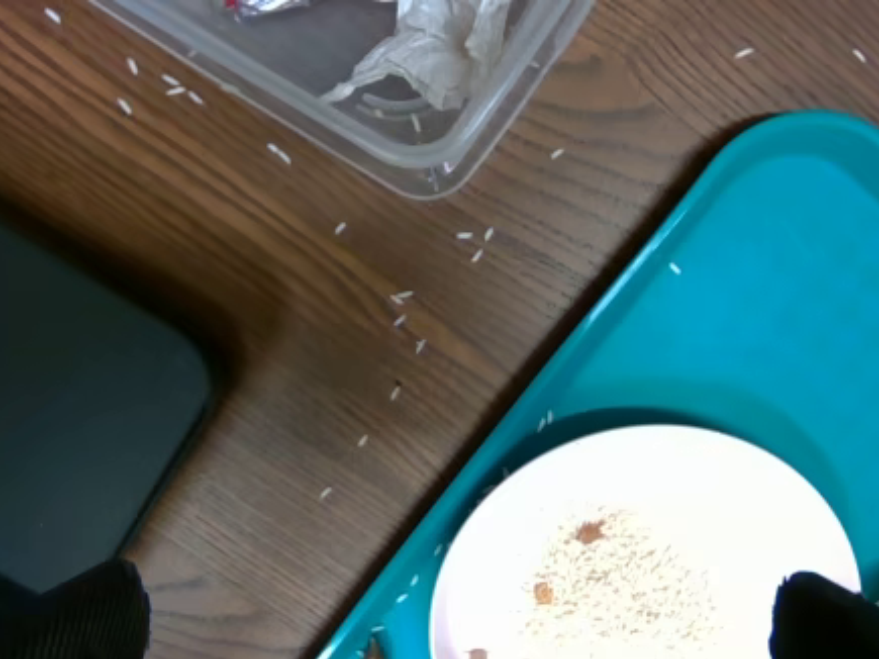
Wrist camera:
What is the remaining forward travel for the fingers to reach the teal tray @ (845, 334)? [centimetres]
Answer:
18.5cm
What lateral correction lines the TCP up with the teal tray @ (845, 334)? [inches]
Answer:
right 6.4in
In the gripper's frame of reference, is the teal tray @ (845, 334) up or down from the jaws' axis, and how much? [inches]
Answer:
down 1.5in
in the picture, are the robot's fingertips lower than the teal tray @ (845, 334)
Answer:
yes
